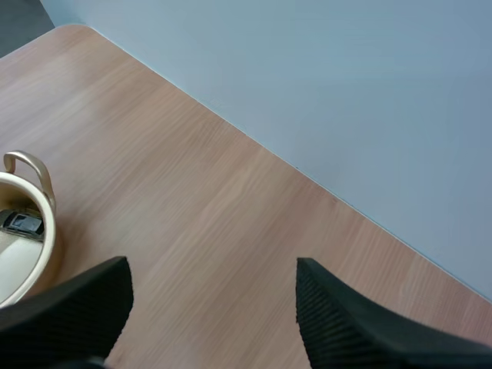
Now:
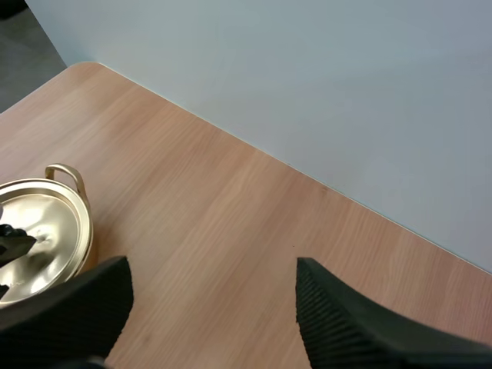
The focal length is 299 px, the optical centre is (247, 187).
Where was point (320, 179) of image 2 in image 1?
[331, 188]
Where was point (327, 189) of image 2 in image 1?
[337, 200]
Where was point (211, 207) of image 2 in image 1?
[204, 210]
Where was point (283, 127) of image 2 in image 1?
[296, 127]
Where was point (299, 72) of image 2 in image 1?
[327, 66]
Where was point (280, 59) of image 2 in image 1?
[306, 47]
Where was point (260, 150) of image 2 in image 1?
[266, 148]
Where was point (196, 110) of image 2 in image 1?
[197, 94]
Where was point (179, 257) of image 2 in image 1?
[163, 266]
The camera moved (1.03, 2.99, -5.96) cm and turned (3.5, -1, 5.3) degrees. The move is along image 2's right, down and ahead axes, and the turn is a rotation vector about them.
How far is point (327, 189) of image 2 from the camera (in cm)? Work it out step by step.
In image 1: (337, 200)
Lens distortion: small
Corrected for the turn = (337, 200) rotated by (-3.5, 1, -5.3) degrees = (345, 210)
Parallax in y = 210 − 189 = 21 px
Pixels from centre = 210 − 187 = 23 px
Depth = (focal length × move down − pixels from centre × move ahead) / parallax = (299 × 2.99 − 23 × (-5.96)) / 21 = (894.01 − (-137.08)) / 21 = 1031.09 / 21 = 49.1 cm
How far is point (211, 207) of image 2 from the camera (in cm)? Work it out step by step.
In image 1: (204, 210)
Lens distortion: small
Corrected for the turn = (204, 210) rotated by (-3.5, 1, -5.3) degrees = (212, 232)
Parallax in y = 232 − 207 = 25 px
Pixels from centre = 232 − 187 = 45 px
Depth = (focal length × move down − pixels from centre × move ahead) / parallax = (299 × 2.99 − 45 × (-5.96)) / 25 = (894.01 − (-268.2)) / 25 = 1162.21 / 25 = 46.5 cm
